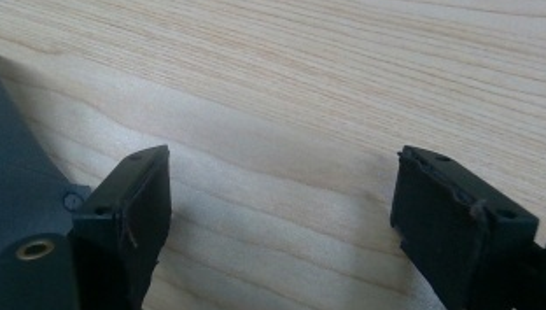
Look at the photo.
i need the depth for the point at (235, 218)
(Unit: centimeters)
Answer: 10.9 centimeters, roughly.
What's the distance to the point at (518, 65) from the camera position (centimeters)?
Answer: 14.6 centimeters or so.
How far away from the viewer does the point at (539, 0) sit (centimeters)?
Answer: The depth is 16.5 centimeters.
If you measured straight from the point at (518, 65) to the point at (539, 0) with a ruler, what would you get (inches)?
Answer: Approximately 1.6 inches.
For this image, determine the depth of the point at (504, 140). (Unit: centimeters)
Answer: I'd say 12.8 centimeters.
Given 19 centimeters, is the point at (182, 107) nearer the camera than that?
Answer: Yes.
